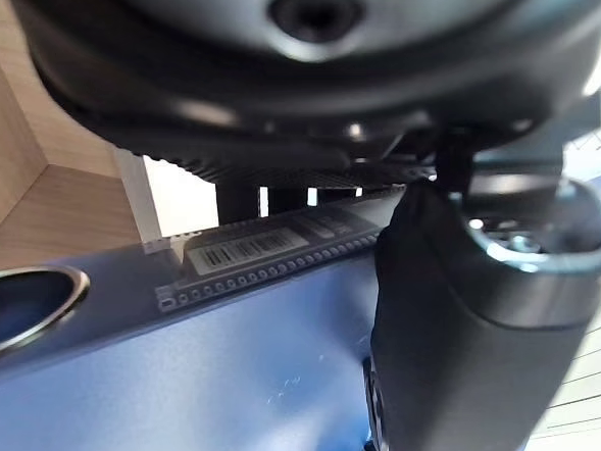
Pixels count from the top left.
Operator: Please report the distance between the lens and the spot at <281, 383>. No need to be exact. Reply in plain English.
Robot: Its depth is about 76 millimeters.
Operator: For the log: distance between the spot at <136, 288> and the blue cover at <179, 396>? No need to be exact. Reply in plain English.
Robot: Roughly 25 millimeters.
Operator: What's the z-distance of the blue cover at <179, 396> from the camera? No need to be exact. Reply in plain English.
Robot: Approximately 64 millimeters.
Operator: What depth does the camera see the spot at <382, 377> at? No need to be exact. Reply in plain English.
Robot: Around 69 millimeters.
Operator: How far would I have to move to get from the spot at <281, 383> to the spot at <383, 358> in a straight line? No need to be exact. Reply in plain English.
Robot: Looks like 28 millimeters.
